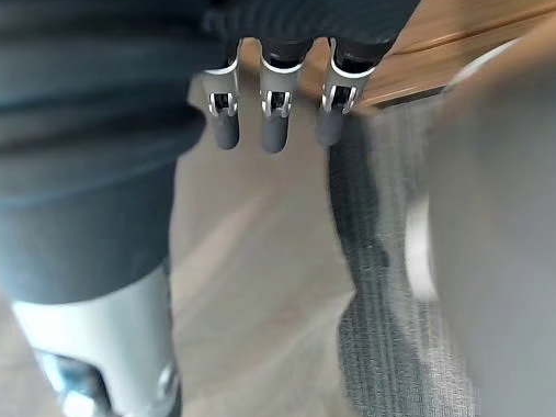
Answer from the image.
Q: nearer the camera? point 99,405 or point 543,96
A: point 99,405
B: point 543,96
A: A
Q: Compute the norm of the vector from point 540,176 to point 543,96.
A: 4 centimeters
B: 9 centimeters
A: A
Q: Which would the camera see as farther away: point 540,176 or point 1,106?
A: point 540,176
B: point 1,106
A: A
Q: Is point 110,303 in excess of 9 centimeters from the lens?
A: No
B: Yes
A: A
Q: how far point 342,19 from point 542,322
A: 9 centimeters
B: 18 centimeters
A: B
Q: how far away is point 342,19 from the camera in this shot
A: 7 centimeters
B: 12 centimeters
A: A
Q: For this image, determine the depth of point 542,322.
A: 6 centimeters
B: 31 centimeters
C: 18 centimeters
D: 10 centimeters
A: C
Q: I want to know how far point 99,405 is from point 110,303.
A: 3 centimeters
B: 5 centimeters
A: A
